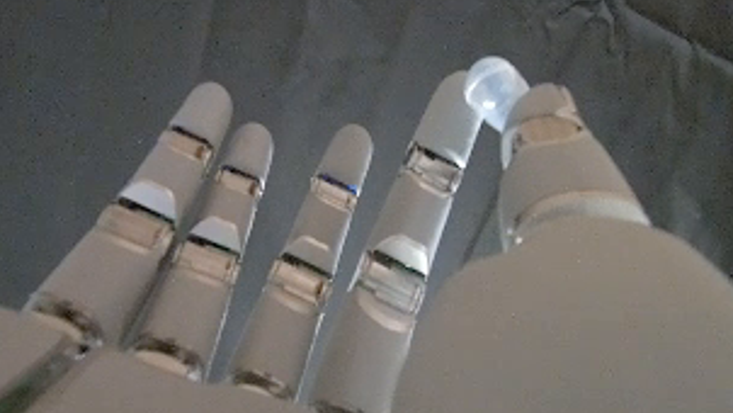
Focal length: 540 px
<question>Distance of the surface at (32, 117) from the lens in metres? Format: JSON</question>
<answer>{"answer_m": 0.609}</answer>
<question>what is distance of the surface at (69, 166) to the camera
Report lengths in metres. Format: JSON</question>
<answer>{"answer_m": 0.629}</answer>
<question>How far away does the surface at (690, 120) sit from the point where this was shot in metres? Format: JSON</question>
<answer>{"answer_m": 0.687}</answer>
<question>distance camera the surface at (726, 127)
Report lengths in metres. Format: JSON</question>
<answer>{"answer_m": 0.694}</answer>
<question>Find the distance between the surface at (627, 100) and the camera. Report lengths in metres. Format: JSON</question>
<answer>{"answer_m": 0.672}</answer>
